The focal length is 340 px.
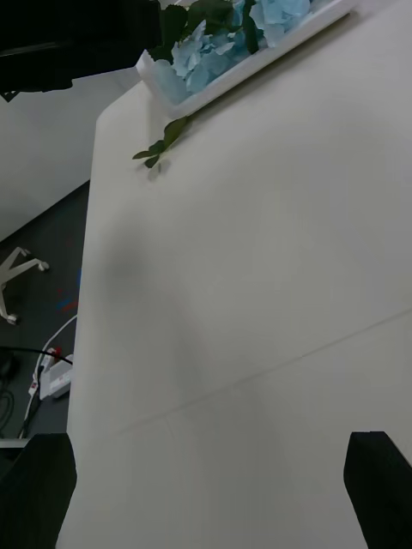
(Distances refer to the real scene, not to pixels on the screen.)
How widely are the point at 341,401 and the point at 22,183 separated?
2827mm

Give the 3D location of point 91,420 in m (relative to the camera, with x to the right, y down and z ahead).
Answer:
(-0.116, 0.154, 0.354)

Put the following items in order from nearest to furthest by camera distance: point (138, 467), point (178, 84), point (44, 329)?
point (138, 467)
point (178, 84)
point (44, 329)

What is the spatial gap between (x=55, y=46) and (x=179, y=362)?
0.878ft

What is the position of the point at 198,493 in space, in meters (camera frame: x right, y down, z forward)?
(-0.002, 0.169, 0.258)

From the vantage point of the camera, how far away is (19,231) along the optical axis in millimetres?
2855

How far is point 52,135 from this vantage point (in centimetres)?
232.4

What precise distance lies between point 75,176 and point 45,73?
2610mm

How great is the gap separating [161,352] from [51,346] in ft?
5.149

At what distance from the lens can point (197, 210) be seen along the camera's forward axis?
1.490 feet

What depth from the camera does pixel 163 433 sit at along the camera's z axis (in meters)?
0.302

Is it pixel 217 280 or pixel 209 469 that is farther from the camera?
pixel 217 280

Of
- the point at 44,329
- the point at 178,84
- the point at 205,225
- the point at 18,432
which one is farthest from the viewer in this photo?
the point at 44,329

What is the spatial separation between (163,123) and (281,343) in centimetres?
54.4

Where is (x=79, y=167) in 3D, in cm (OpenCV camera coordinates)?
(-91.9, -81.3, 252.6)

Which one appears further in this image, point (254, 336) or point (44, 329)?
point (44, 329)

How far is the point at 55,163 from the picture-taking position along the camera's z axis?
2.473 metres

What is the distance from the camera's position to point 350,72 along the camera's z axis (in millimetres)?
444

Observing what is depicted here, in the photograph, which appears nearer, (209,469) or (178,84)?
(209,469)

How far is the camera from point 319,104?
17.39 inches

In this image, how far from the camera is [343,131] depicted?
1.281 feet

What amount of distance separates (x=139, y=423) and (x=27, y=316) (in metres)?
1.971

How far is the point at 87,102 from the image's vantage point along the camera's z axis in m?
2.213
